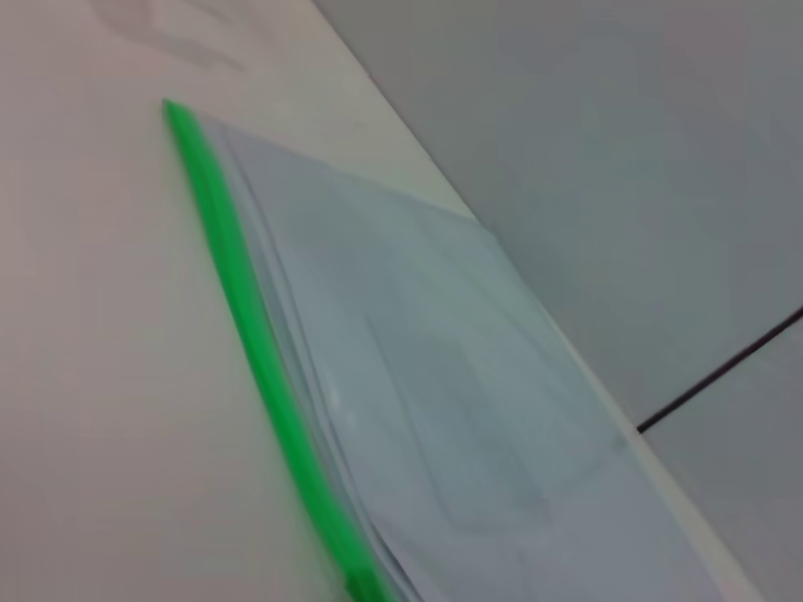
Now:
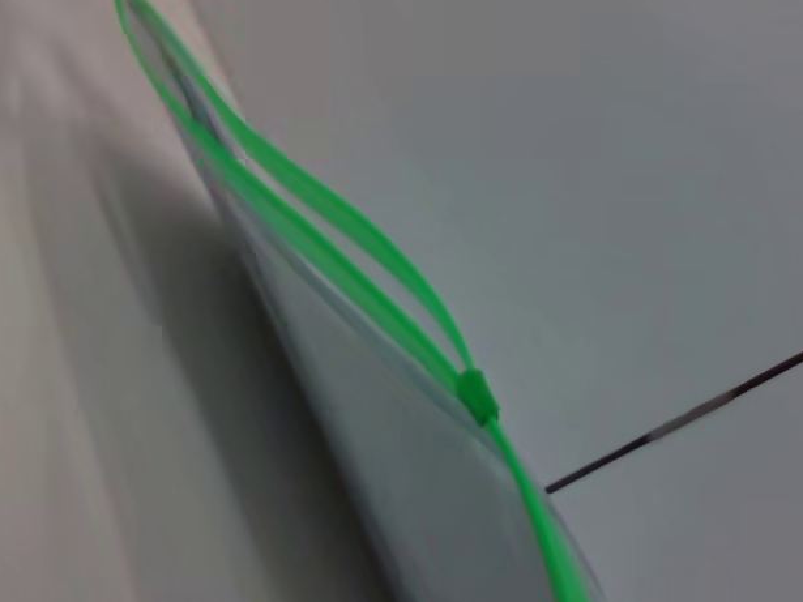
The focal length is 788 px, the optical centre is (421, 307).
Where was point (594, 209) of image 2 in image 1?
[725, 85]
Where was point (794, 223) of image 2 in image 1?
out of view
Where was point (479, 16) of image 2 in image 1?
out of view
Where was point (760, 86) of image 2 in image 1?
out of view
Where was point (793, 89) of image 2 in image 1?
out of view
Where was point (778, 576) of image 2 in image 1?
out of view
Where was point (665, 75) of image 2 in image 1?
out of view
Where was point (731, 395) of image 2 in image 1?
out of view
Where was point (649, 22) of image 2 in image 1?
out of view
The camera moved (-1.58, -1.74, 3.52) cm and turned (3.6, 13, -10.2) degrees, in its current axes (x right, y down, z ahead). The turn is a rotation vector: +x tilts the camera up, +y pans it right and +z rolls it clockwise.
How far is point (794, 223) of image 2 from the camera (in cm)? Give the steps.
Same point in image 1: out of view, so can't triangulate
Estimated depth ≈ 40.3 cm
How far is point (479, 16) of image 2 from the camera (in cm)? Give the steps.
Same point in image 1: out of view, so can't triangulate
Estimated depth ≈ 46.6 cm
